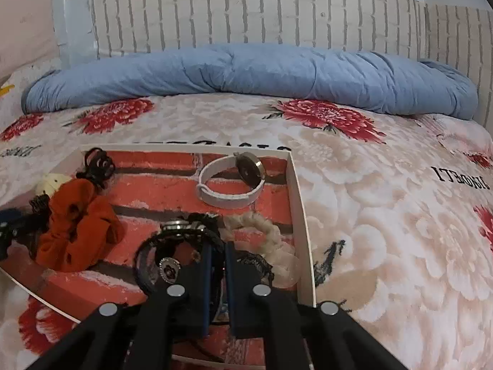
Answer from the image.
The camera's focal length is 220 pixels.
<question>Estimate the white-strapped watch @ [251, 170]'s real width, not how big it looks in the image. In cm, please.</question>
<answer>7.5 centimetres</answer>
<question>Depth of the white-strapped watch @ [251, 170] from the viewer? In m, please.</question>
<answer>0.241 metres</answer>
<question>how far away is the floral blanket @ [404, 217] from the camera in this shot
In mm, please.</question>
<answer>190 millimetres</answer>
